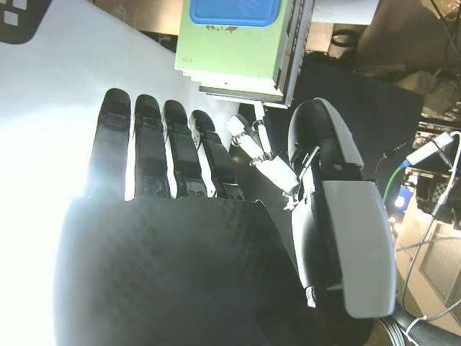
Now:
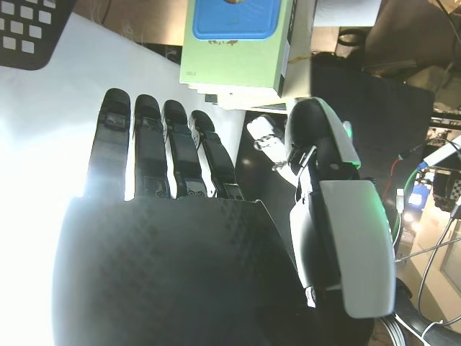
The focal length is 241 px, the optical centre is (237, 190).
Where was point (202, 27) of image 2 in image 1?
[199, 11]
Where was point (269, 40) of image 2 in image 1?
[270, 28]
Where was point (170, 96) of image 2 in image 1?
[162, 84]
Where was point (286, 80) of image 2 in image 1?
[282, 73]
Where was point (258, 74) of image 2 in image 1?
[256, 63]
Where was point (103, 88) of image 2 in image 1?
[92, 70]
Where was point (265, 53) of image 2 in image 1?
[265, 42]
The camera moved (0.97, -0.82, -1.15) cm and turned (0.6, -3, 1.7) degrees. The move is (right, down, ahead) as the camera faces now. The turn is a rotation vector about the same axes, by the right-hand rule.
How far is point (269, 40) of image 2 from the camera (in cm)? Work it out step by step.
Match in image 1: (270, 28)
Lens distortion: small
Without the rotation = (270, 28) rotated by (-0.6, 3, -1.7) degrees = (278, 29)
Shift in y = 29 - 40 = -11 px
Pixels from centre = 29 - 190 = -161 px
Depth = (focal length * move down - pixels from centre * move ahead) / shift = (241 * (-0.82) - (-161) * (-1.15)) / (-11) = (-197.62 - 185.15) / (-11) = -382.77 / (-11) = 34.8 cm
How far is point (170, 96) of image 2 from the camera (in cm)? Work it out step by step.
Match in image 1: (162, 84)
Lens distortion: small
Without the rotation = (162, 84) rotated by (-0.6, 3, -1.7) degrees = (173, 91)
Shift in y = 91 - 96 = -5 px, too small to triangulate
Estimated depth: about 58.1 cm
